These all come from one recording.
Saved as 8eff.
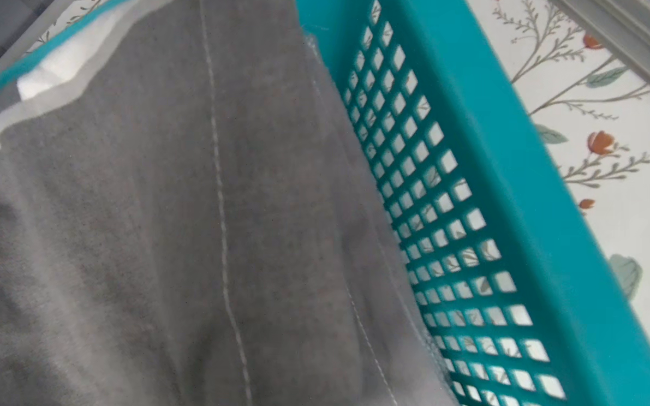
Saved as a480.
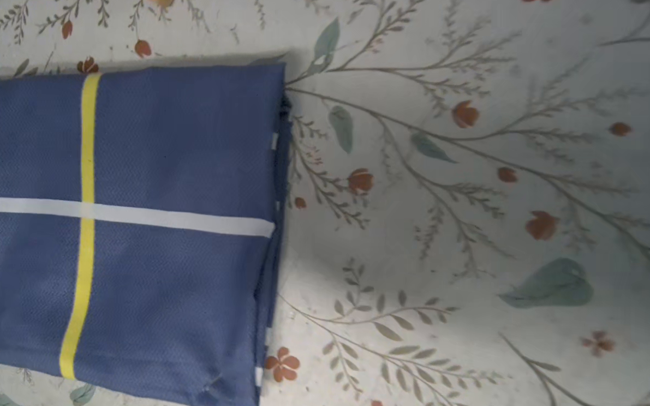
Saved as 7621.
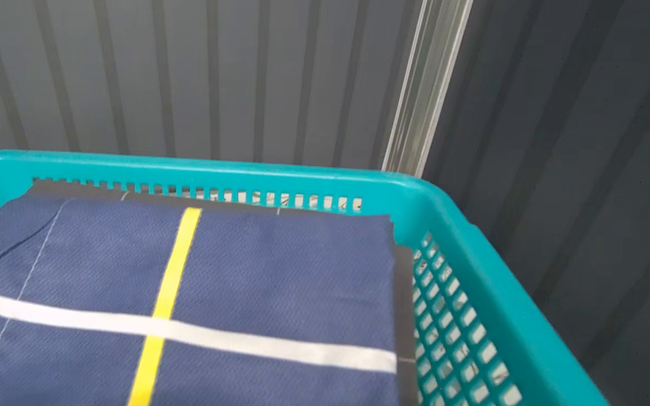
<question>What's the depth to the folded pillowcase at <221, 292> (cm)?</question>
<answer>About 17.2 cm.</answer>
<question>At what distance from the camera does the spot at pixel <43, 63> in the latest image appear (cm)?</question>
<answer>About 33.7 cm.</answer>
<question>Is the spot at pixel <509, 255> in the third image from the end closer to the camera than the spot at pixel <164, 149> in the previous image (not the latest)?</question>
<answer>Yes.</answer>
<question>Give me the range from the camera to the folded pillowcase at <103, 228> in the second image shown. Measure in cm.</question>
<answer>About 17.7 cm.</answer>
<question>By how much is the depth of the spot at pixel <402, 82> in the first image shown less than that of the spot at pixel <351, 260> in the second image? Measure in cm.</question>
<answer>3.0 cm.</answer>
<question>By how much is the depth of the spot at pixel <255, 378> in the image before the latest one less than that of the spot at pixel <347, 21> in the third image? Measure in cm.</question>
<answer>25.1 cm.</answer>
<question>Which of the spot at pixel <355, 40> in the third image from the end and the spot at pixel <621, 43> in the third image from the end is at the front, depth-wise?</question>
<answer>The spot at pixel <355, 40> in the third image from the end.</answer>
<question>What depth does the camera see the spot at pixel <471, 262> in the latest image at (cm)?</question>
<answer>About 20.3 cm.</answer>
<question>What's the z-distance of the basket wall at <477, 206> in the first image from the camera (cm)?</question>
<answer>About 13.1 cm.</answer>
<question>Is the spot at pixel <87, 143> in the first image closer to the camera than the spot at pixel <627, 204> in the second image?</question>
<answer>Yes.</answer>
